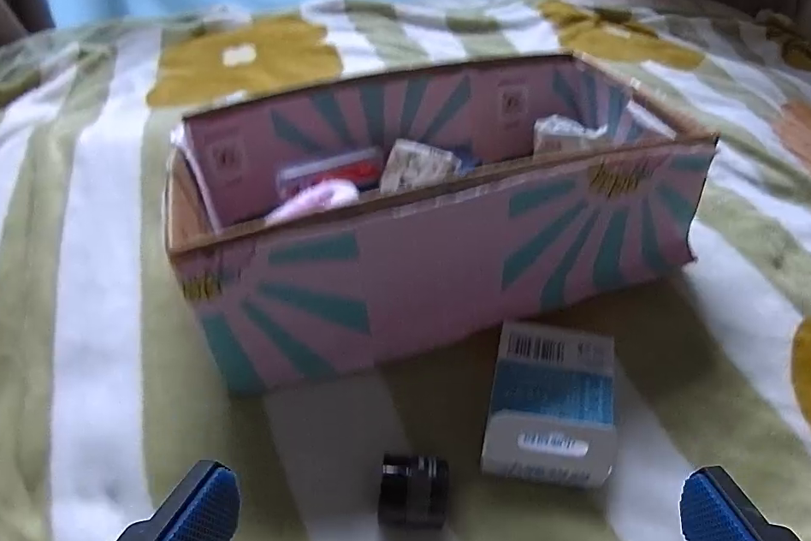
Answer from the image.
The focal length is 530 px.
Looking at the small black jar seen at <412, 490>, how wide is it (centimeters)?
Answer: 3.2
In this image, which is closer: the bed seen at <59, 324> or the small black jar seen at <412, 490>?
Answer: small black jar
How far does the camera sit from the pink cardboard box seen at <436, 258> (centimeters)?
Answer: 25.8
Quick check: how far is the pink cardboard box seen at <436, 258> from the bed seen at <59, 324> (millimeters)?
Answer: 263
